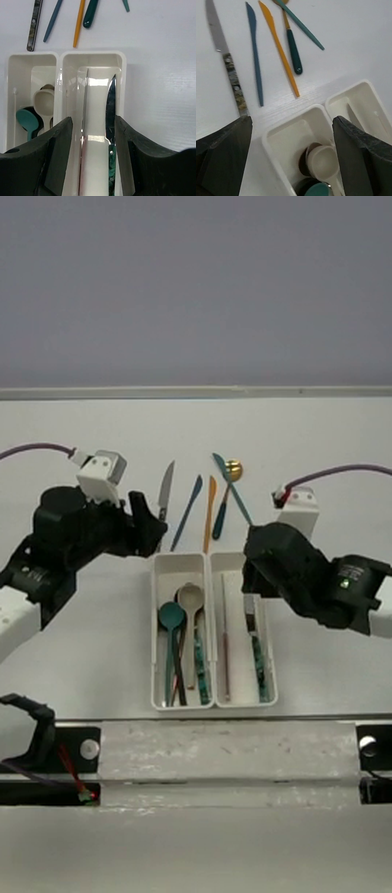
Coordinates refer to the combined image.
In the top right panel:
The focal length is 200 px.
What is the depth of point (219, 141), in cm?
9.5
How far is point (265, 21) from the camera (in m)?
0.350
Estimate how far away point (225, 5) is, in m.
0.331
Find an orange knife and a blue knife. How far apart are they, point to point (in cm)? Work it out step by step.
Orange knife: at (279, 46), depth ≈ 34.4 cm
Blue knife: at (254, 49), depth ≈ 32.9 cm
Difference across the image ≈ 4.0 cm
Depth difference = 34.4 - 32.9 = 1.5 cm
Distance = √(difference across the image² + depth difference²) = √(4.0² + 1.5²) = 4.3 cm
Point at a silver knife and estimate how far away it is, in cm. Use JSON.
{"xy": [216, 26], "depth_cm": 31.7}
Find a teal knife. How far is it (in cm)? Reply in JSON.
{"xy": [290, 13], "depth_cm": 36.8}
